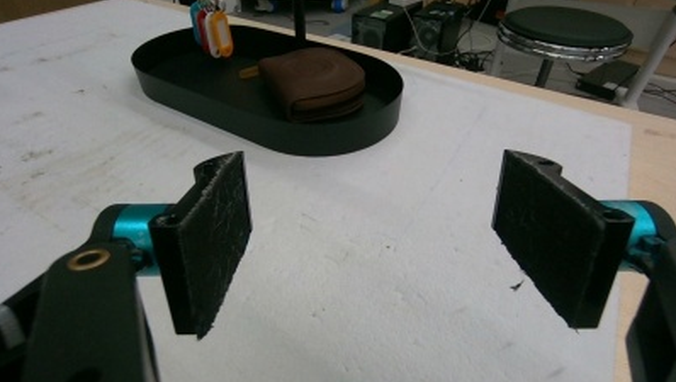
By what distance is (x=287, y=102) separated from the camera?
0.32 metres

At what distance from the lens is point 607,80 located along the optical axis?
69.57 inches

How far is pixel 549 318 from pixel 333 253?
0.12 m

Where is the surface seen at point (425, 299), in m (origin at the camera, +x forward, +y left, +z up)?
(0.198, -0.047, -0.059)

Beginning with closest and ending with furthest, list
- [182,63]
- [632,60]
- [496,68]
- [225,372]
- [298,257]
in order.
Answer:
[225,372] → [298,257] → [182,63] → [496,68] → [632,60]

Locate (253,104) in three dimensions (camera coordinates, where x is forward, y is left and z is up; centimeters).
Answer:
(36.3, 8.2, 8.5)

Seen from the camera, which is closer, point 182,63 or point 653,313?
point 653,313

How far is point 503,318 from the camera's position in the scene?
189 mm

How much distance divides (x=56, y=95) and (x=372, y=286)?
383 millimetres

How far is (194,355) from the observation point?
0.576 ft

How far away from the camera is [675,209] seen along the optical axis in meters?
0.26

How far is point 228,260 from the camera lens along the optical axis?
95 mm

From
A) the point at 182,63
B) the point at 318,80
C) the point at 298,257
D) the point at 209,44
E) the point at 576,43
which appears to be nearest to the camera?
the point at 298,257

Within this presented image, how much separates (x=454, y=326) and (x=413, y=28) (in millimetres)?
1688

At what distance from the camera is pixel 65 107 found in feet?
1.18

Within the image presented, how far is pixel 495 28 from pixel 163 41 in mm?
2568

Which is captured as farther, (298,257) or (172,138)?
(172,138)

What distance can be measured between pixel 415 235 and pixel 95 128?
294 millimetres

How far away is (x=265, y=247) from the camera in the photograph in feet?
0.74

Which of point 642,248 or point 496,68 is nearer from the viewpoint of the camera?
point 642,248

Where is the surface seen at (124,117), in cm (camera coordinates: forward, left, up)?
(34.4, 19.8, 6.8)

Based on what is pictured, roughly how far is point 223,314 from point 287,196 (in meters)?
0.10

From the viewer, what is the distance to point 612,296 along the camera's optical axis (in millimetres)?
201
